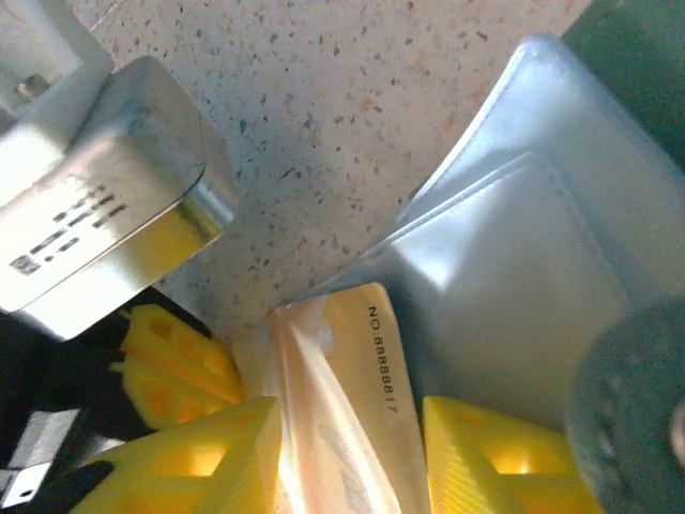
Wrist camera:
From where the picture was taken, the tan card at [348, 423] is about 10.4 centimeters away.
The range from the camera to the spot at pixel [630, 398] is 6.0 centimeters.
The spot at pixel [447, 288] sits 10.0 centimeters from the camera.
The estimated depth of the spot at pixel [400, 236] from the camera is 11.3 centimeters.
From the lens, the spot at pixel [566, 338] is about 8.4 centimeters away.
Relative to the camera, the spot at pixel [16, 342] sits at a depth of 8.9 centimeters.
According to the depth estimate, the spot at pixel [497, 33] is 9.7 centimeters from the camera.
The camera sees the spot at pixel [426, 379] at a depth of 10.4 centimeters.
